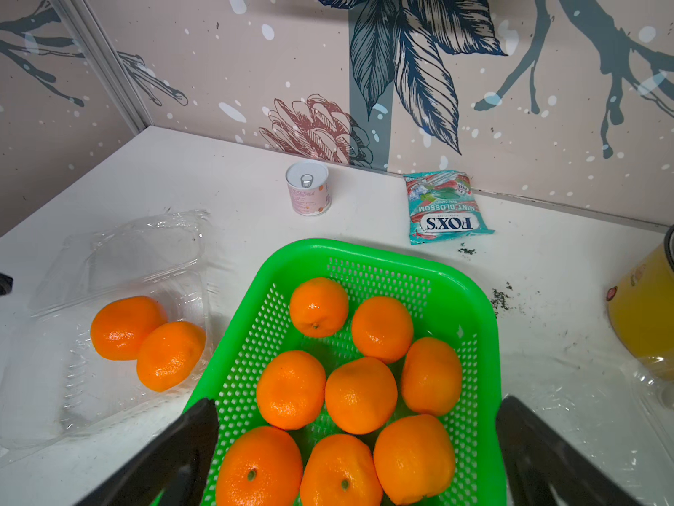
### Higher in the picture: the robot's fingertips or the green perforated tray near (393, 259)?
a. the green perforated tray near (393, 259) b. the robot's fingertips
a

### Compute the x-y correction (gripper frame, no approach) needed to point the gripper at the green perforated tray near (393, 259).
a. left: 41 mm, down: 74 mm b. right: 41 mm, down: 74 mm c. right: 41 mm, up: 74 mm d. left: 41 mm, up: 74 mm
b

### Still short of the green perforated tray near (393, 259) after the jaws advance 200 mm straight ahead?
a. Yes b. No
a

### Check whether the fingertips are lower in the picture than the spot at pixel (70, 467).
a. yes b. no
b

